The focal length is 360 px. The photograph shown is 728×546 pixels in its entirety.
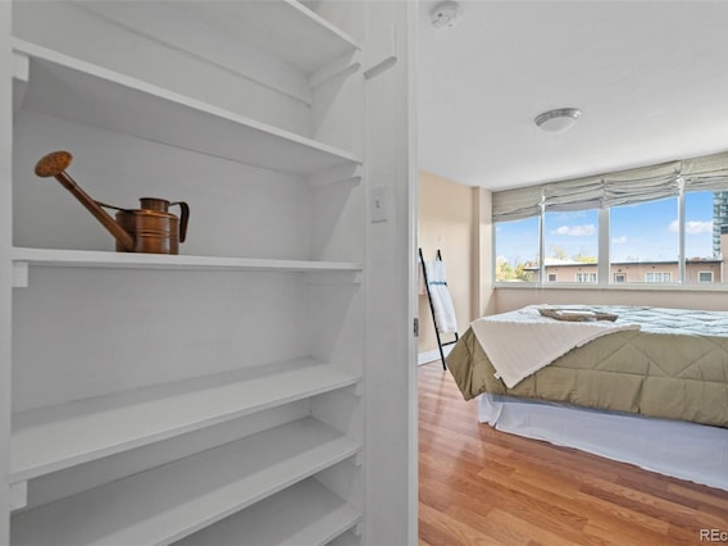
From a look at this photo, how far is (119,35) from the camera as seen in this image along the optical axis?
1.00m

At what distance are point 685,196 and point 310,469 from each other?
5.13 metres

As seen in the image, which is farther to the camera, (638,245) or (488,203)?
(488,203)

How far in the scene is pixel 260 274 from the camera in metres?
1.30

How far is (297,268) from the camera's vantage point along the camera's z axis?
105 cm

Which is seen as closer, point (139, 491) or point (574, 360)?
point (139, 491)

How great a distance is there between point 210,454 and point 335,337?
1.77ft

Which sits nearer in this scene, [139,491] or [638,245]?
[139,491]

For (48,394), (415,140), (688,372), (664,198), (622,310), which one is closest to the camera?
(48,394)

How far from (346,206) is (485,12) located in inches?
50.6

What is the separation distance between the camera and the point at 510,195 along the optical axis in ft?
17.5

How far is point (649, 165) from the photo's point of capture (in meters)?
4.20

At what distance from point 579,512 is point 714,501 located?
2.25 feet

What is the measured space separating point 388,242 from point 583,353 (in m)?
1.68

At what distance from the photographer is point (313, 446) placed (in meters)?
1.20

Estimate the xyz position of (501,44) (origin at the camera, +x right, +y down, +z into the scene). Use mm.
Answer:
(770, -1274, 1970)

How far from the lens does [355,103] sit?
1.28 metres

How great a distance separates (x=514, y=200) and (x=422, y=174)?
72.4 inches

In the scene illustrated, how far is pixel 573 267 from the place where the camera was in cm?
488

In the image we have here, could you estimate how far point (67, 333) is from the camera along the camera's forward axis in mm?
913

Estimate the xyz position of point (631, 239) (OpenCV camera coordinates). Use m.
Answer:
(3.42, -0.43, 4.48)

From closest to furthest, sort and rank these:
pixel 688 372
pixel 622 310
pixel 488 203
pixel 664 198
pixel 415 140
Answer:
pixel 415 140
pixel 688 372
pixel 622 310
pixel 664 198
pixel 488 203

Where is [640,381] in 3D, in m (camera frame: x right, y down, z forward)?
(1.54, 0.60, 1.95)
